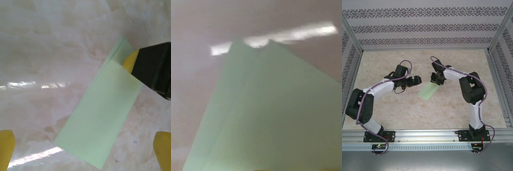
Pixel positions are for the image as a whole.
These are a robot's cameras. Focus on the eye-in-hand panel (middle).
Camera distance of the paper @ (300,120)?
Options: 8.6 cm | 17.4 cm | 70.8 cm | 35.1 cm
Answer:
8.6 cm
how far is the spot at pixel (231,114) from the paper @ (300,120) in real life
Answer:
2.2 cm.
At what distance from the camera does the spot at pixel (219,122) appear?
Options: 6.4 cm | 9.9 cm
Answer:
9.9 cm
how far is it the spot at pixel (194,89) to the spot at pixel (260,108)
Options: 4.5 cm | 2.2 cm
Answer:
2.2 cm
How far is the spot at pixel (231,114) from where the picture was taken?
Options: 9.6 cm | 5.8 cm
Answer:
9.6 cm
How far apart, point to point, are the spot at pixel (196,151) and the spot at pixel (199,133)?
Answer:
0.8 cm.
Camera-to-spot at pixel (196,151) range?
Options: 43.4 cm | 10.7 cm | 21.5 cm
Answer:
10.7 cm
Distance from the spot at pixel (239,152) to the spot at pixel (219,122)?
Answer:
1.2 cm.
